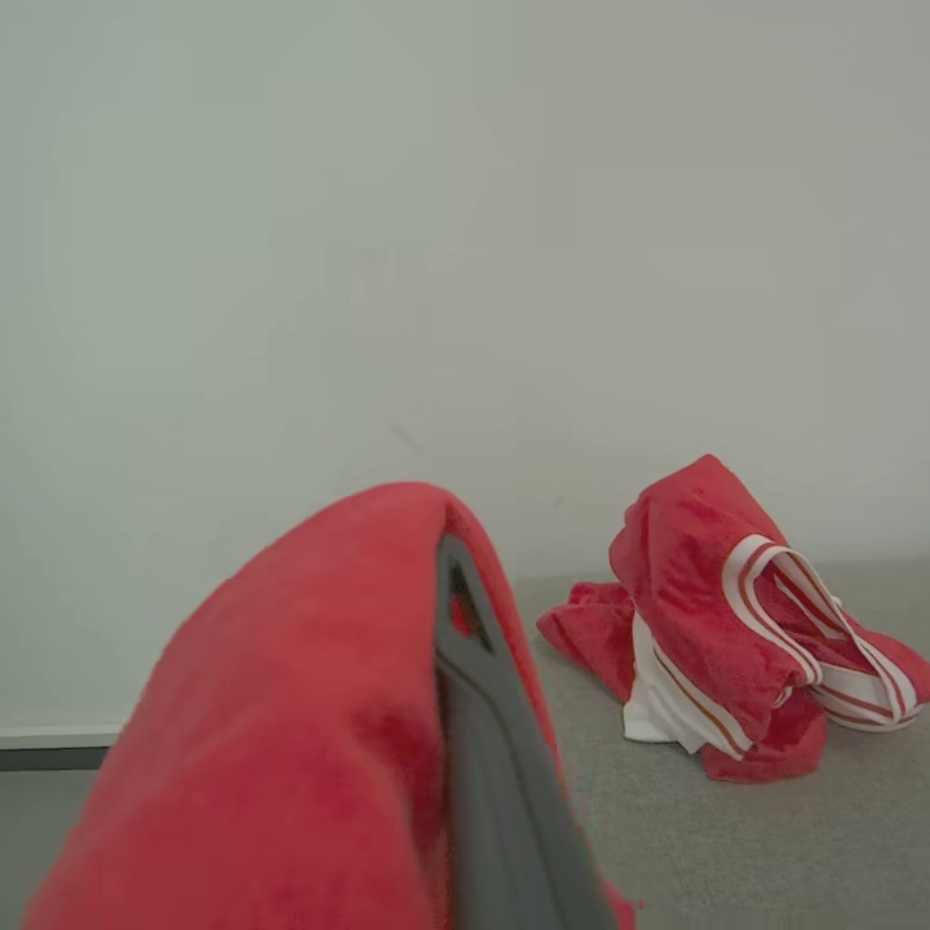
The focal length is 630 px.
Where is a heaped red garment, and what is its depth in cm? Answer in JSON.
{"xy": [722, 634], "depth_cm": 30.4}
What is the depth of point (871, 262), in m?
0.542
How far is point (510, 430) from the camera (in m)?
0.609
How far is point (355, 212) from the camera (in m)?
0.522
